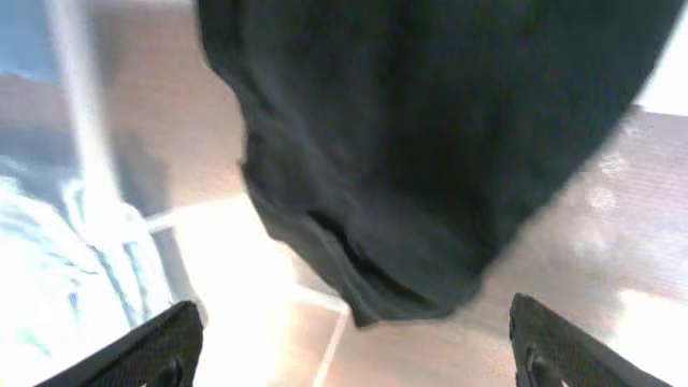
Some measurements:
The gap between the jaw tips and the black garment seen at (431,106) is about 0.11 m.
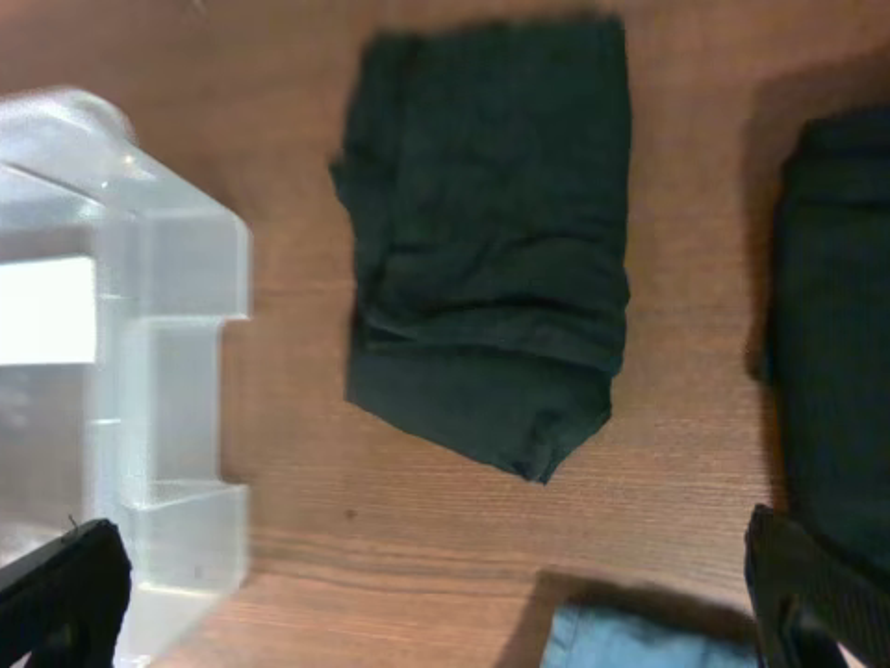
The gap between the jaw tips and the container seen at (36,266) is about 0.43 m.
